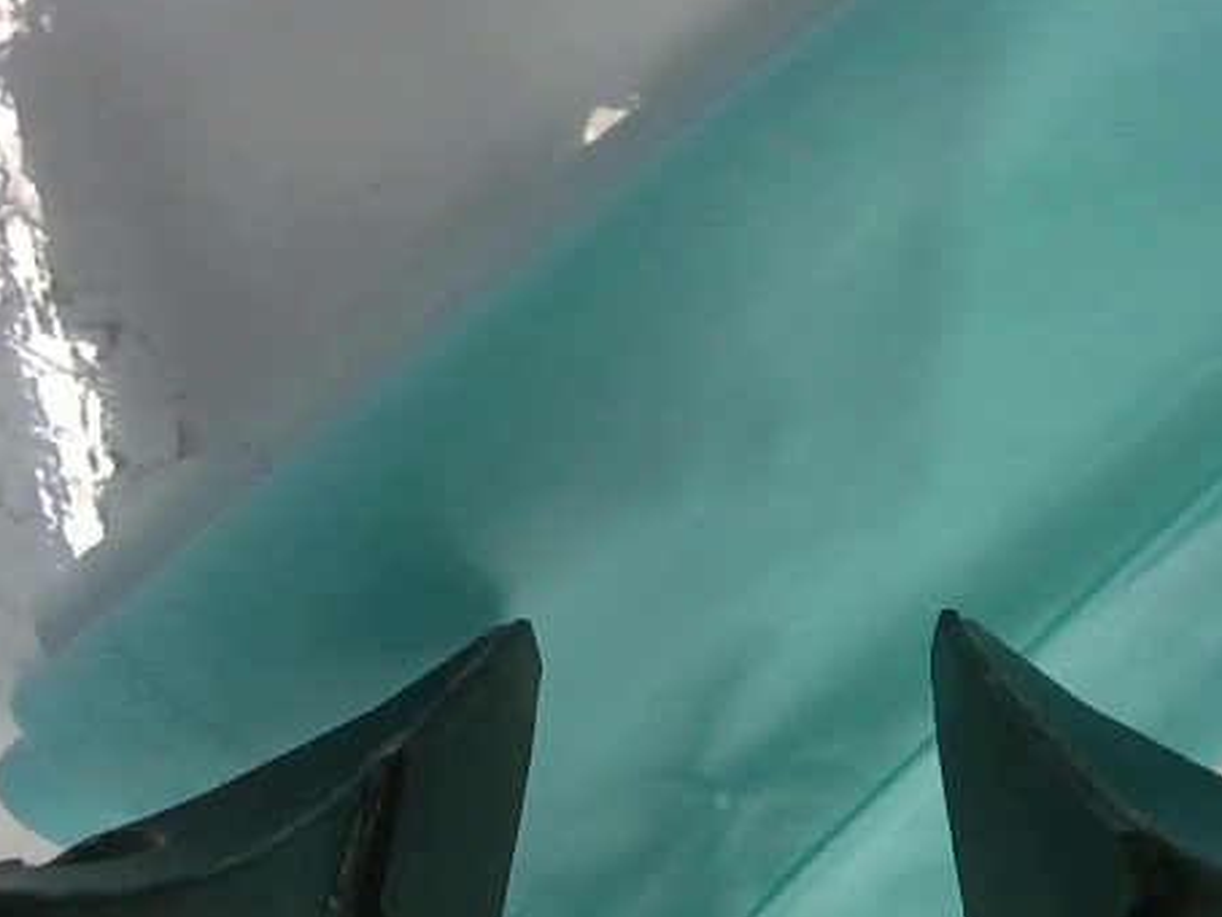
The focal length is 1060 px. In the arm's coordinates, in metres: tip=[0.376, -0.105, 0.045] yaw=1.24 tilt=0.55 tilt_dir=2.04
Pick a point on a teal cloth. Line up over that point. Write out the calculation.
Teal cloth: pixel (1112, 303)
Spot straight below the gripper: (664, 554)
Gap right in the picture ~ 0.084 m
Gap up in the picture ~ 0.032 m
Picture right, in the arm's axes = (cos(yaw), sin(yaw)) = (cos(1.24), sin(1.24)) = (0.325, 0.946)
Picture up, in the arm's axes = (-sin(yaw), cos(yaw)) = (-0.946, 0.325)
Move = gap right * picture right + gap up * picture up = 0.084 * (0.325, 0.946) + 0.032 * (-0.946, 0.325) = (-0.003, 0.090) m
New position = tip + move = (0.376, -0.105) + (-0.003, 0.090) = (0.373, -0.015) m
Length of the move = sqrt((-0.003)**2 + 0.090**2) = 0.090 m
Lined up already (within 0.02 m)? 0.090 >= 0.02, so no
